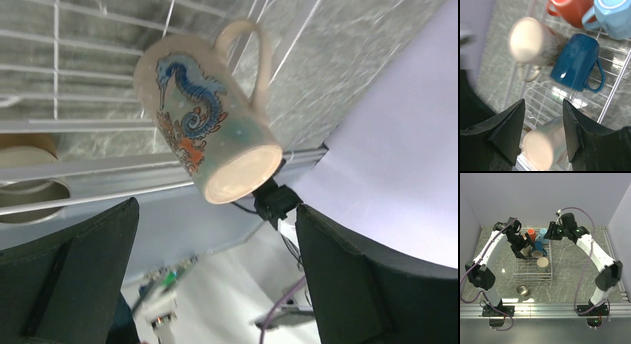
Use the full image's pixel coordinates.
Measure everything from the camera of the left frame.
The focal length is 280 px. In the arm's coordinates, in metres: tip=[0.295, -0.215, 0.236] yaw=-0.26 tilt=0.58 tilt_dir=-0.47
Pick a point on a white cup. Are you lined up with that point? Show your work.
White cup: at (207, 136)
Going straight down, the gripper lands at: (92, 18)
Gap right in the image ≈ 0.029 m
Gap up in the image ≈ -0.025 m
Image right, in the arm's axes = (cos(yaw), sin(yaw)) = (cos(-0.26), sin(-0.26)) = (0.966, -0.257)
Image up, in the arm's axes = (-sin(yaw), cos(yaw)) = (0.257, 0.966)
Move = gap right · image right + gap up · image up = 0.029 · (0.966, -0.257) + (-0.025) · (0.257, 0.966) = (0.022, -0.032) m
Target = tip + move = (0.295, -0.215) + (0.022, -0.032) = (0.317, -0.247) m
Length of the move = √(0.022² + (-0.032)²) = 0.039 m
Lined up (within 0.02 m)? 0.039 ≥ 0.02, so no
